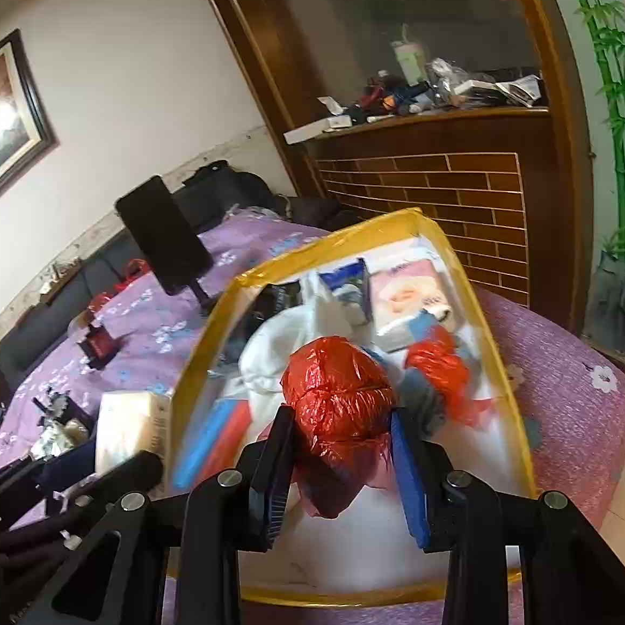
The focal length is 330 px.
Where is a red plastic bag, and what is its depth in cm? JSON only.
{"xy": [337, 390], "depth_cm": 11.6}
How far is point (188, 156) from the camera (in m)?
1.546
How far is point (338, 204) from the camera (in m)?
1.352
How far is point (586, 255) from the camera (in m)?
0.691
